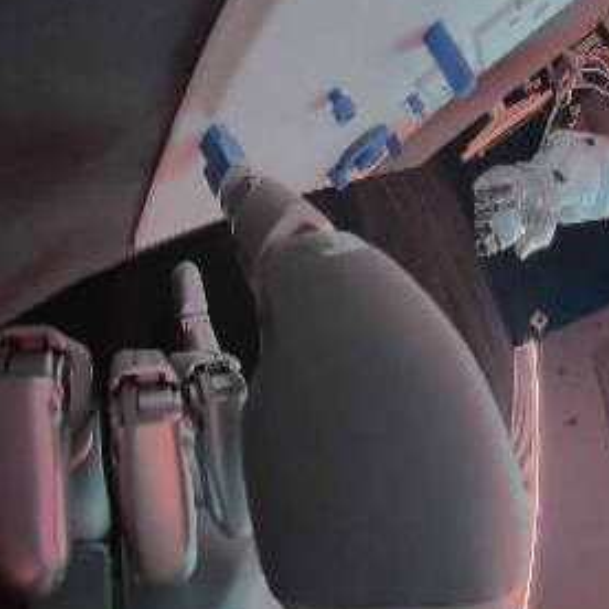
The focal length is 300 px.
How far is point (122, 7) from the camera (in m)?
0.064
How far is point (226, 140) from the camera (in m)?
0.136
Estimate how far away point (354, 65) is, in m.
0.131
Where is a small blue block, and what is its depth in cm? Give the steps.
Location: (219, 146)
Edge pixels: (204, 171), (233, 137)
Size in the image = √((233 - 204)² + (171 - 137)²) = 45 px
True size ≈ 2.0 cm
Depth = focal length · true size / size in the image = 300 · 2.0 / 45 = 13.3 cm
